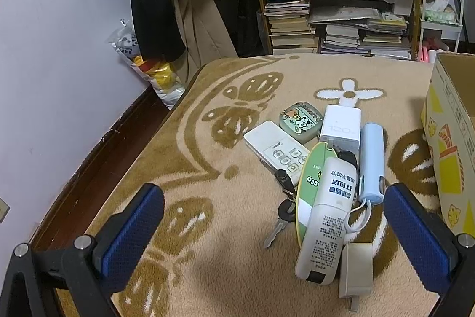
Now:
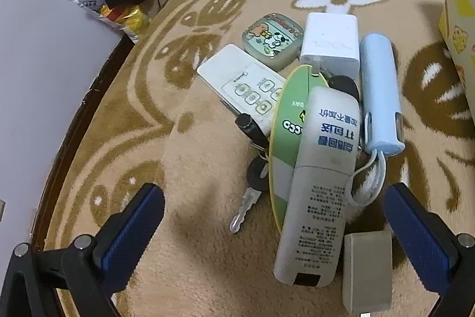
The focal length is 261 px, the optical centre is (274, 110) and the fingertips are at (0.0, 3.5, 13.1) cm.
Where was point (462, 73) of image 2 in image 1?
[432, 150]
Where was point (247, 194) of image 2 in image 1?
[277, 222]
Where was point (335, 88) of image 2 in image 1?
[342, 159]
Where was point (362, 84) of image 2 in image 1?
[360, 157]
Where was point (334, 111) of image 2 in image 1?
[340, 173]
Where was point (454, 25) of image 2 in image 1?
[429, 117]
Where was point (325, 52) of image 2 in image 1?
[337, 134]
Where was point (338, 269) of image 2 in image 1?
[336, 273]
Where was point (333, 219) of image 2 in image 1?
[336, 238]
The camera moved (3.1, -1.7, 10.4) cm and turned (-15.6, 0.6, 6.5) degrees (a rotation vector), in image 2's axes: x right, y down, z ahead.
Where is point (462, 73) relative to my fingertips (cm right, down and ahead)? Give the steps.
Match in image 1: (432, 150)
Lens distortion: too large to triangulate
Depth by eye ≈ 18.7 cm
Right of the camera ≈ 16.8 cm
Down from the camera ≈ -3.3 cm
Offset = (right, down, depth) − fingertips = (16.8, -3.3, 18.7) − (0.0, 3.5, 13.1) = (16.8, -6.8, 5.6) cm
Is that point where the fingertips would close? no
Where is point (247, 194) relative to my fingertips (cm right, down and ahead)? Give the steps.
Match in image 1: (277, 222)
Lens distortion: too large to triangulate
Depth by eye ≈ 19.1 cm
Right of the camera ≈ -2.1 cm
Down from the camera ≈ 6.4 cm
Offset = (right, down, depth) − fingertips = (-2.1, 6.4, 19.1) − (0.0, 3.5, 13.1) = (-2.1, 2.9, 6.0) cm
Is that point where the fingertips would close? no
